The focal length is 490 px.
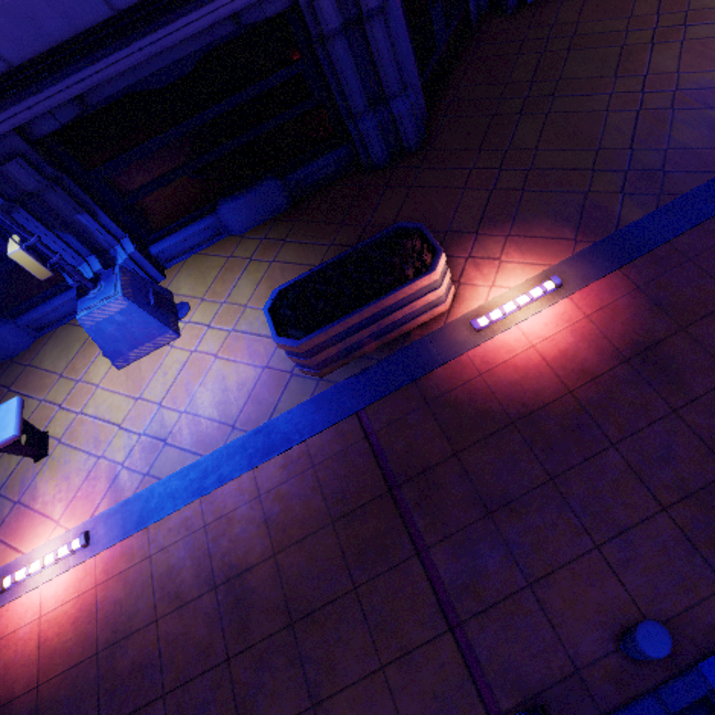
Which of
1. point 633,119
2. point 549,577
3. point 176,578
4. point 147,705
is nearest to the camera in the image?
point 549,577

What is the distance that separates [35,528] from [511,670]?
19.5ft

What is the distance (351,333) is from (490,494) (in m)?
2.37

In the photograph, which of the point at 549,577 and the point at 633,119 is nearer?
the point at 549,577

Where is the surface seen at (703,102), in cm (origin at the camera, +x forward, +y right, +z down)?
(647, 497, -366)

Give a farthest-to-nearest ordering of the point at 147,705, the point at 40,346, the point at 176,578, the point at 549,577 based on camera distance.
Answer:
the point at 40,346
the point at 176,578
the point at 147,705
the point at 549,577

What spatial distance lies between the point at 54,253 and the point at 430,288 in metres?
4.83

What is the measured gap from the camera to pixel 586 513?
4465 millimetres

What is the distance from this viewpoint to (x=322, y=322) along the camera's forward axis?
5790mm

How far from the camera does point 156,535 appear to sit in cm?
598

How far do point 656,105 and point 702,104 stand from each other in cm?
59

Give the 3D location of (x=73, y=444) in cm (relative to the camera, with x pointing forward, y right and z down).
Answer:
(719, -390, 119)

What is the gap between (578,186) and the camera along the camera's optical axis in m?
6.47

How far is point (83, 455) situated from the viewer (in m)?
7.03

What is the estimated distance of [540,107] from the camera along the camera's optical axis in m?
7.57

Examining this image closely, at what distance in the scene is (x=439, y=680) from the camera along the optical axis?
4.25 metres

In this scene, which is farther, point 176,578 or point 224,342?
point 224,342

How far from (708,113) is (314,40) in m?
5.58

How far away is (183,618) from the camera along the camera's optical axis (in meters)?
5.35

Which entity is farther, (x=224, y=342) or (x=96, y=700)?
(x=224, y=342)

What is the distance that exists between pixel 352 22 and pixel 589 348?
540cm

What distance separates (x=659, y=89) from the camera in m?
6.90

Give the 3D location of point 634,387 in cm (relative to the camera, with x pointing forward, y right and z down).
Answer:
(487, 290, 31)
